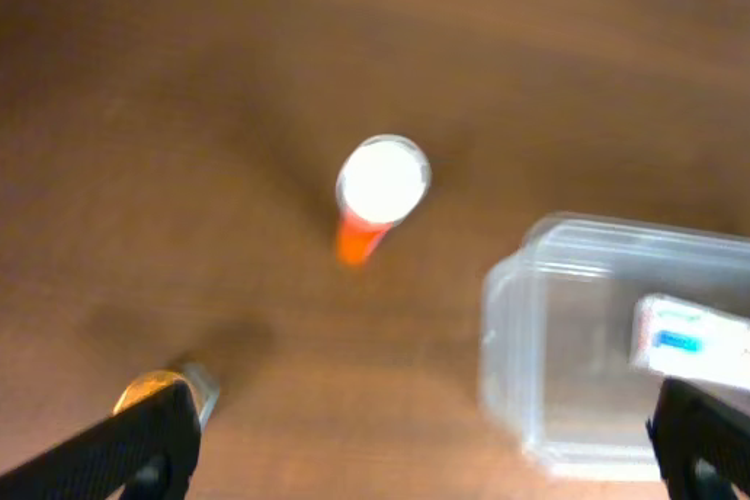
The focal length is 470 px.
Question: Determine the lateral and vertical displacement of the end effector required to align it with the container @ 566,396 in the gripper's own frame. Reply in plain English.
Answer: The sideways and vertical offset from the gripper's axis to the container @ 566,396 is 10.1 centimeters right and 18.6 centimeters down.

